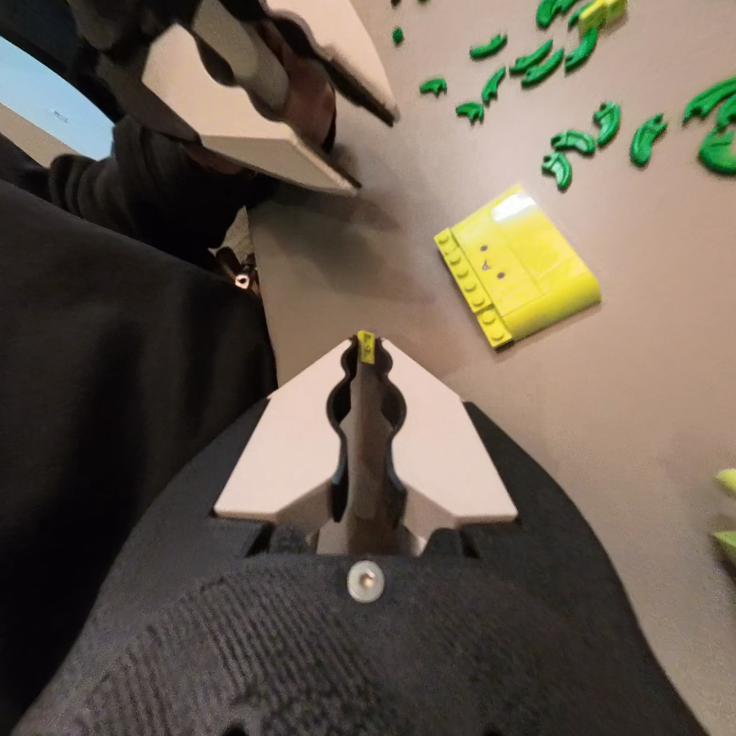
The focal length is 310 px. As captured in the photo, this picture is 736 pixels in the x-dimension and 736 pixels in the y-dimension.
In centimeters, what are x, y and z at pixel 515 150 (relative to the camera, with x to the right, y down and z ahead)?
(7.0, -10.3, 14.6)

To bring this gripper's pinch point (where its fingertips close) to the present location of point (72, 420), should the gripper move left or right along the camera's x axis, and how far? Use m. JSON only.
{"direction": "left", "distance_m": 0.137}

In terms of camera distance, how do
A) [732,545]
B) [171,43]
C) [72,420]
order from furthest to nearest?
1. [72,420]
2. [171,43]
3. [732,545]

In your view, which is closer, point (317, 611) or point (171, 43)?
point (317, 611)

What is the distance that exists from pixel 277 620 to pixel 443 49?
0.276m

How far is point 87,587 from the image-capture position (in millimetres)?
136

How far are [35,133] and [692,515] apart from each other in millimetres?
4796

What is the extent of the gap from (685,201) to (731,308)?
42mm

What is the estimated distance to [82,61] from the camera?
28.92 inches

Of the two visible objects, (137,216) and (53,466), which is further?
(137,216)

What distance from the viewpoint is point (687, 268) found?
10.3cm

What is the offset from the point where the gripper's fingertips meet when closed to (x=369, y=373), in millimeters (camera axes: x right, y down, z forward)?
(1, 17, 7)

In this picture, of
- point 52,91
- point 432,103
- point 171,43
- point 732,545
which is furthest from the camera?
point 52,91

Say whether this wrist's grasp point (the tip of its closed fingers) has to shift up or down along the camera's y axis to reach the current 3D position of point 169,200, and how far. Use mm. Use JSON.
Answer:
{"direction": "up", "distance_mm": 124}

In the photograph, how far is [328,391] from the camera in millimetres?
97

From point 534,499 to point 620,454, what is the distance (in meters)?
0.057

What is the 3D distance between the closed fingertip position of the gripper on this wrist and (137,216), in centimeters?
25.9

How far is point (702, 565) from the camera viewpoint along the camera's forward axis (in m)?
0.086

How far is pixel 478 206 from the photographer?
0.149 m

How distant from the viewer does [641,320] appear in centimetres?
10.6

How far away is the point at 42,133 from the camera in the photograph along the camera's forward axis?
292.2cm

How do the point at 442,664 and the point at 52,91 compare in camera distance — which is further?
the point at 52,91

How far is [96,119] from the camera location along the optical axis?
327.3cm

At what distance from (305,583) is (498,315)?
11.4cm

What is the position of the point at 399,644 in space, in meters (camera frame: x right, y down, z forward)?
(0.004, 0.039, 0.043)

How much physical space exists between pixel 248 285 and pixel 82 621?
0.214 metres

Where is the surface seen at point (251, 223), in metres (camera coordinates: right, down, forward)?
(-0.097, -0.120, 0.256)
